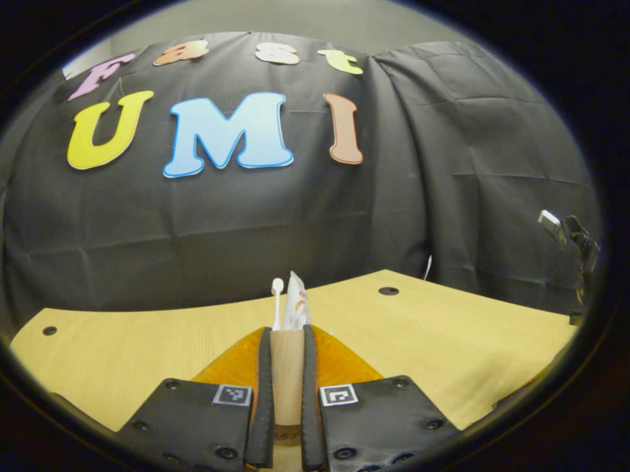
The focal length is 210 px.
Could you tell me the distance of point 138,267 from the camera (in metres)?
0.406

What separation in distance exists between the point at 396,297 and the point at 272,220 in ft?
1.399

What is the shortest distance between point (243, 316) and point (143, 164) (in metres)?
0.548

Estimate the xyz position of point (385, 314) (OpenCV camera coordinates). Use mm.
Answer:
(168, 200, 429)

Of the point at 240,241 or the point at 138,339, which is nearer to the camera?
the point at 138,339

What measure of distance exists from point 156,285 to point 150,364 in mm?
293

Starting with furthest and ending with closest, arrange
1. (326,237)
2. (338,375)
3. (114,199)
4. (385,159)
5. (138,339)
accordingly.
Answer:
(385,159) → (326,237) → (114,199) → (138,339) → (338,375)

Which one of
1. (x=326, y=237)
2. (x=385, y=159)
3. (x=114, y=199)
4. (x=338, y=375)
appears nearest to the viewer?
(x=338, y=375)

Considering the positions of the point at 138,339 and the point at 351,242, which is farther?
the point at 351,242

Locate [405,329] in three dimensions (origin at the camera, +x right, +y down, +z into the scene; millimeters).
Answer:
(193, 212, 359)

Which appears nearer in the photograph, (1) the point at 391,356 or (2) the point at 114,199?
(1) the point at 391,356

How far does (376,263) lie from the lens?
0.826 meters

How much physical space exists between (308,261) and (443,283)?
682 mm

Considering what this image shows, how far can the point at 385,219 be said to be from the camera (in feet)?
2.715

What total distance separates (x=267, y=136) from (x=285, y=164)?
0.118 metres

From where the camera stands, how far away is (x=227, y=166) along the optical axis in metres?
0.519

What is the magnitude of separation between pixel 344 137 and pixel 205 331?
2.682 feet

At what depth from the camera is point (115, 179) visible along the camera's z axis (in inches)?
14.22

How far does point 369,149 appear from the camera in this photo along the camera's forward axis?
77.5 centimetres

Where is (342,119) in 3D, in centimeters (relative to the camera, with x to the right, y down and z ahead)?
(12.6, -51.2, 69.4)

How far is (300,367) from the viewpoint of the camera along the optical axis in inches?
3.27

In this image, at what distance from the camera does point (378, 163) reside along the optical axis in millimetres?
798

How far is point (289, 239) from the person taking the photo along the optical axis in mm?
622
